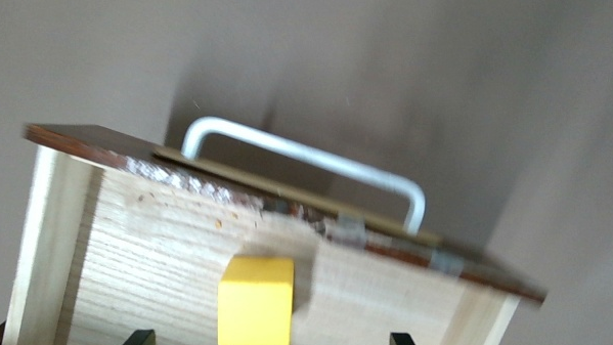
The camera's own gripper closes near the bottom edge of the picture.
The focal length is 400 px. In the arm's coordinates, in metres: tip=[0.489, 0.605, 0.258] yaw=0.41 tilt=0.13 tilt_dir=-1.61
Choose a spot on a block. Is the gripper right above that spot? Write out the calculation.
Block: at (256, 302)
Where the gripper would land: (297, 232)
Gap right in the picture ≈ -0.025 m
Gap up in the picture ≈ -0.032 m
Picture right, in the arm's axes = (cos(yaw), sin(yaw)) = (cos(0.41), sin(0.41)) = (0.917, 0.399)
Picture up, in the arm's axes = (-sin(yaw), cos(yaw)) = (-0.399, 0.917)
Move = gap right · picture right + gap up · picture up = -0.025 · (0.917, 0.399) + (-0.032) · (-0.399, 0.917) = (-0.010, -0.039) m
Target = tip + move = (0.489, 0.605) + (-0.010, -0.039) = (0.479, 0.566) m
Distance to move = √((-0.010)² + (-0.039)²) = 0.040 m
Lined up (within 0.02 m)? 0.040 ≥ 0.02, so no
